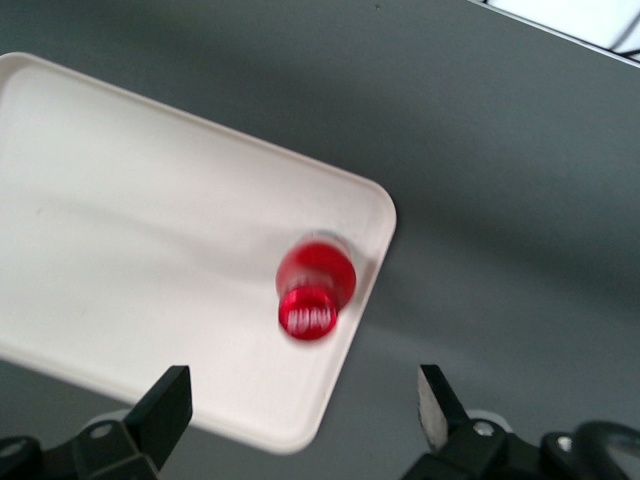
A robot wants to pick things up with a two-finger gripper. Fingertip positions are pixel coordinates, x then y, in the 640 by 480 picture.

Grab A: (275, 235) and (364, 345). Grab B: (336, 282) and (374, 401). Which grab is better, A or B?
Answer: A

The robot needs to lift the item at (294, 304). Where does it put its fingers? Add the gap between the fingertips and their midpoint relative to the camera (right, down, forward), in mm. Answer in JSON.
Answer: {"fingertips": [[263, 287], [357, 290]], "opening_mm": 50, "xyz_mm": [-8, 26, 205]}

